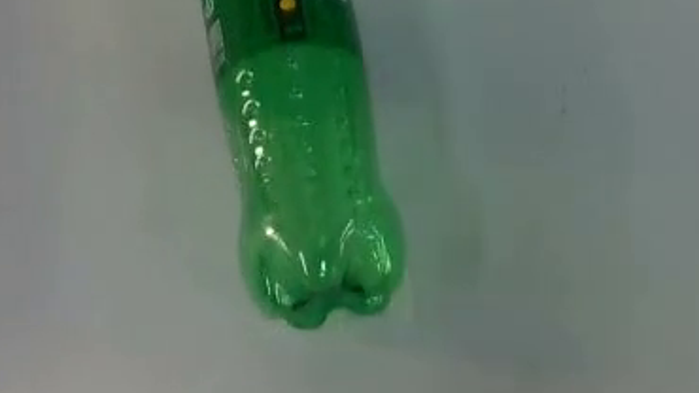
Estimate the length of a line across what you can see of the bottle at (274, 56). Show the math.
True size ≈ 5.7 cm
Edges: (215, 70), (357, 39)
Size in pixels = √((357 - 215)² + (70 - 39)²) = 145 px
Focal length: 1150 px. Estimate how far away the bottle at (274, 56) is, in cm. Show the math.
Depth = focal length × true size / size in pixels = 1150 × 5.7 / 145 = 45.2 cm
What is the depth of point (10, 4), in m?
0.514
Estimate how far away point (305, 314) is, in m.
0.432
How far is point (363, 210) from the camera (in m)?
0.427
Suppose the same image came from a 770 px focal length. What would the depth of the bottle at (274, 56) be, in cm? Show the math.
Depth = focal length × true size / size in pixels = 770 × 5.7 / 145 = 30.3 cm
